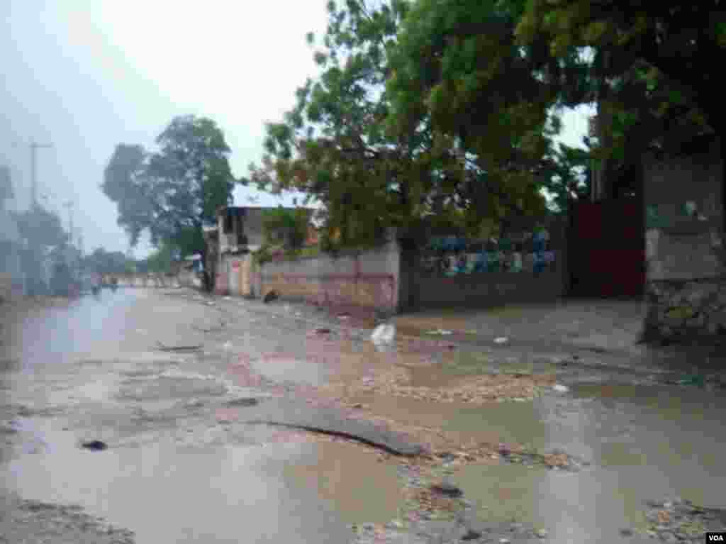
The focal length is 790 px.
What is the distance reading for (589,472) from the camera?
5.60m

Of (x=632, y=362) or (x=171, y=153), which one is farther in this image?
(x=171, y=153)

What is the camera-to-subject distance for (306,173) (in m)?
21.5

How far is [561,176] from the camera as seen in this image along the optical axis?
879 inches

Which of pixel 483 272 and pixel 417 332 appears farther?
pixel 483 272

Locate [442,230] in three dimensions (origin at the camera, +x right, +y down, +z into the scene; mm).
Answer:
(2107, -1087, 20828)

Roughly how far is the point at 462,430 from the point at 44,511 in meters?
3.49

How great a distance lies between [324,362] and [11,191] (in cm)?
2421

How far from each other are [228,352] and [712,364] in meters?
7.35

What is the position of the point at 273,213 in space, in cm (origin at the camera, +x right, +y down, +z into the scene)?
(-290, -190, 2552)

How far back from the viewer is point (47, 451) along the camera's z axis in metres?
6.00

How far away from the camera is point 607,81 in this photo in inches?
440

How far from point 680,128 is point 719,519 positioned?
26.4ft

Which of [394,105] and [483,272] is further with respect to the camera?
[483,272]

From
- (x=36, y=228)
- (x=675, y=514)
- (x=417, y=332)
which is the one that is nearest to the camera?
(x=675, y=514)

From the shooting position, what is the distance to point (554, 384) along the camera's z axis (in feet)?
31.4

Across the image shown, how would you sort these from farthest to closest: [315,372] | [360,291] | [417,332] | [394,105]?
[360,291], [417,332], [394,105], [315,372]

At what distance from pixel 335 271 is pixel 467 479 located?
22.1 m

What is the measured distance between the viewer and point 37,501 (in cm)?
479

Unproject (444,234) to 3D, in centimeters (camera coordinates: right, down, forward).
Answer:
(217, -100, 2092)

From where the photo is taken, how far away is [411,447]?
6082 mm

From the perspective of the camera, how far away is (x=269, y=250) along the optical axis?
33125mm

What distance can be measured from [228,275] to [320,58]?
3520 centimetres
